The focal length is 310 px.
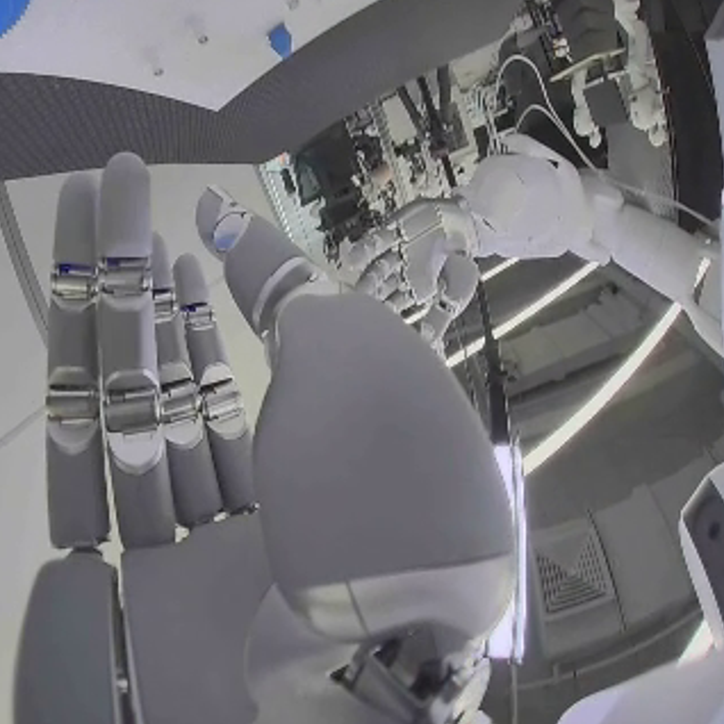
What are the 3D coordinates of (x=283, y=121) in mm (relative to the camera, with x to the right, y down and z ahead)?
(-121, -335, 455)

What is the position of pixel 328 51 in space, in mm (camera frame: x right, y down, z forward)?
(-21, -299, 296)

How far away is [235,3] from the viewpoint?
0.484ft

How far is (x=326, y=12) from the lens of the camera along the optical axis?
0.704ft

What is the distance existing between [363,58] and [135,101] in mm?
316

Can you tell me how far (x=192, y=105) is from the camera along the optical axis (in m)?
0.25

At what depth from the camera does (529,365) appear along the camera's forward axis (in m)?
3.79

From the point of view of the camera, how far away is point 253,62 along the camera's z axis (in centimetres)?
23.6

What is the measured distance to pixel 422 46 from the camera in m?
0.39

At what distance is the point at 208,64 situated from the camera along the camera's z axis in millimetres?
198

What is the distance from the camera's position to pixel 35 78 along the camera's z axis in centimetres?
7.8

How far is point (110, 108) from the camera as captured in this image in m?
0.16

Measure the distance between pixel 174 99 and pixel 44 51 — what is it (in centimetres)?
15.8

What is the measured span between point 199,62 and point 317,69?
19.1 cm

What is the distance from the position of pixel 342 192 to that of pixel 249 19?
1792mm

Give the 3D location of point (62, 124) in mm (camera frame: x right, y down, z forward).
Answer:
(-228, -154, 132)

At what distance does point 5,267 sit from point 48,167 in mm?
668
